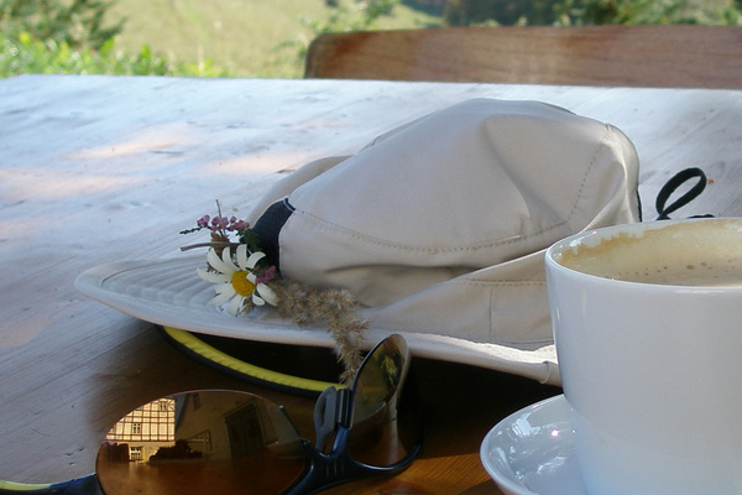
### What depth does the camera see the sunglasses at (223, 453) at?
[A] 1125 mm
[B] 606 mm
B

